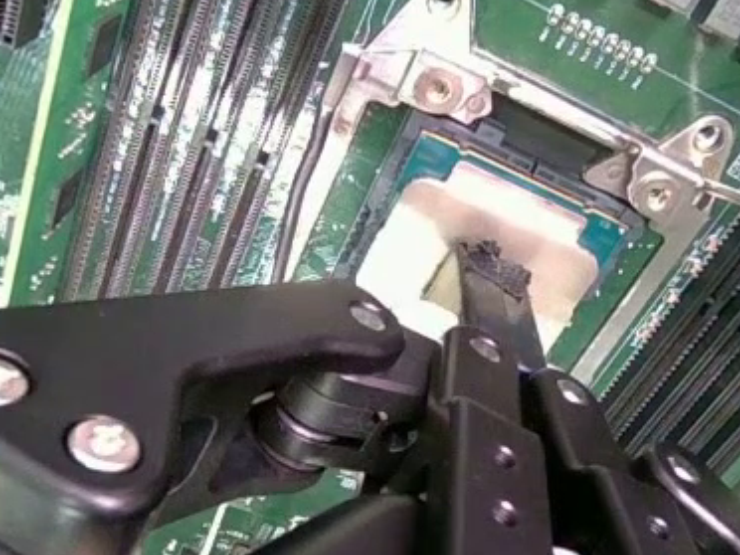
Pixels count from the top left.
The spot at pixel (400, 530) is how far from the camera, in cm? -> 8.2 cm
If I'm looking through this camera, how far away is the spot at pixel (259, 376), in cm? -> 10.0 cm
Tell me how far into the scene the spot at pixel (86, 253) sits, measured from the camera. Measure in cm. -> 16.4 cm
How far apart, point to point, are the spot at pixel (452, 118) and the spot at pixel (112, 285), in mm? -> 79 mm
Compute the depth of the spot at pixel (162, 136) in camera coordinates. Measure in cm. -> 15.3 cm
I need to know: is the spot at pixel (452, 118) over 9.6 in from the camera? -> no
